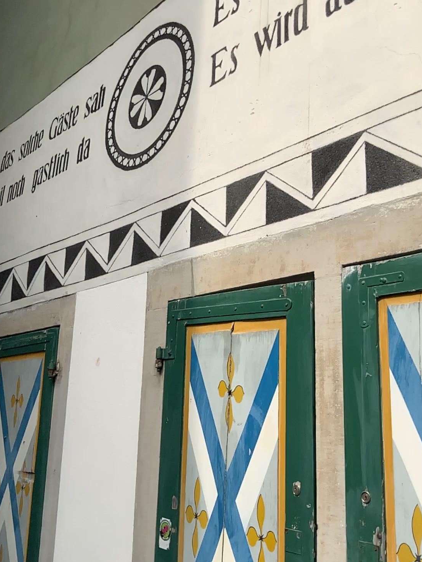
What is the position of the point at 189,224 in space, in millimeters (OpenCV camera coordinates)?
(-82, -218, 2396)

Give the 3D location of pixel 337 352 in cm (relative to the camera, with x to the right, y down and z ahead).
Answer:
(36, 20, 175)

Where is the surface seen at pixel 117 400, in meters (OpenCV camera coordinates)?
(-0.39, 0.50, 2.58)

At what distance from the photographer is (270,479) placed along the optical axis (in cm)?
188

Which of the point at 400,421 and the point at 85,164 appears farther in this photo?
the point at 85,164

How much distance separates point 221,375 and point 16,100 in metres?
3.10

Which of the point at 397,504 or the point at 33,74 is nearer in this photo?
the point at 397,504

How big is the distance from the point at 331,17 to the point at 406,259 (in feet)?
2.87

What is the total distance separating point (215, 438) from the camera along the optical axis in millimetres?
2113

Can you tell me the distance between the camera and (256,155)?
2150mm

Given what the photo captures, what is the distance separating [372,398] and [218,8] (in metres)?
1.72

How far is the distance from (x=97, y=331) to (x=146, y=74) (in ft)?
3.99

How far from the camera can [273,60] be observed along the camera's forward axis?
216 centimetres

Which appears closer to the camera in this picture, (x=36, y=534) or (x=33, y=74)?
(x=36, y=534)

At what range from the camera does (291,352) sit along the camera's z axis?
1892 millimetres

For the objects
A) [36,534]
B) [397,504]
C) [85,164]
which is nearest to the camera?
[397,504]

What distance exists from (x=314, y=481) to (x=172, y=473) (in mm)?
734

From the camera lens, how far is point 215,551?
2.03 m

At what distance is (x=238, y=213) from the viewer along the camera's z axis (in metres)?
2.18

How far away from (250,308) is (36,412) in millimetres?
1598

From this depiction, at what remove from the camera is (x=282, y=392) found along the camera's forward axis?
6.20ft

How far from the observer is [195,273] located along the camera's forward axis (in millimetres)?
2333

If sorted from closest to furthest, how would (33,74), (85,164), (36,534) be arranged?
(36,534), (85,164), (33,74)
